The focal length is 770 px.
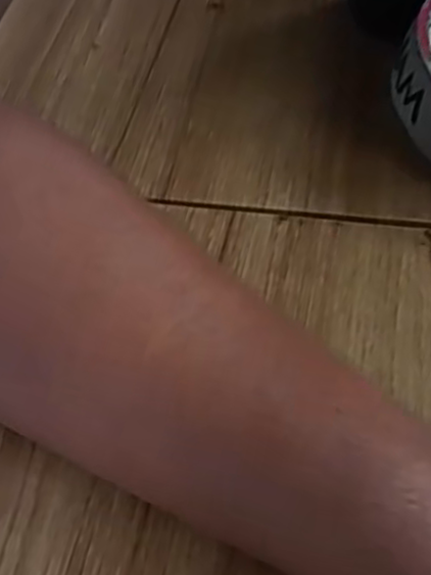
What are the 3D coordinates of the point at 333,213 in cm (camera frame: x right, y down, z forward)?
(5.0, -3.2, 32.9)

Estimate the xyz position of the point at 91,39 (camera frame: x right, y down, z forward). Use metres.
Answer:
(-0.070, -0.140, 0.424)

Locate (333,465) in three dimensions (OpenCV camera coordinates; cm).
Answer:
(2.9, 4.3, 19.6)

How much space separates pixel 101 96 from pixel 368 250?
16.4 centimetres

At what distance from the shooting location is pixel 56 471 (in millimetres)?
262

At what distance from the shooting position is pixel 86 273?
225 mm

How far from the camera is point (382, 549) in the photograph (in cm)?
18.7

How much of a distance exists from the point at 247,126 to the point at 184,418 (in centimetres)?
20.2

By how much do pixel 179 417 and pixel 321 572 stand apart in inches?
2.08

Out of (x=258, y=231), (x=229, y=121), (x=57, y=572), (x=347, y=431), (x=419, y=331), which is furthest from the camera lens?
(x=229, y=121)

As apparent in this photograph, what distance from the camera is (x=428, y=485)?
0.192 meters

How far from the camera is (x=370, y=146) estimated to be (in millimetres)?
352

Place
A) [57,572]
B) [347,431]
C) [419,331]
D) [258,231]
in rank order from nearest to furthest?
[347,431], [57,572], [419,331], [258,231]

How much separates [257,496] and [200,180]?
6.88 inches

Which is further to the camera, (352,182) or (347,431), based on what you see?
(352,182)

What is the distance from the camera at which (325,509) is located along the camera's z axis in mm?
193

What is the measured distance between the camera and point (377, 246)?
0.316 m

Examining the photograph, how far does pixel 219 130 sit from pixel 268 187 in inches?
1.83

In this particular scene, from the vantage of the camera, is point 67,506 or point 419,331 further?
point 419,331

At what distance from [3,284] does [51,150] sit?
0.170 ft

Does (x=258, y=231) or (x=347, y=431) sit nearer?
(x=347, y=431)

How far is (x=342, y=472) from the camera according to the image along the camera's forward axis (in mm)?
195

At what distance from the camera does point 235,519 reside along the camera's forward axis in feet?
0.702
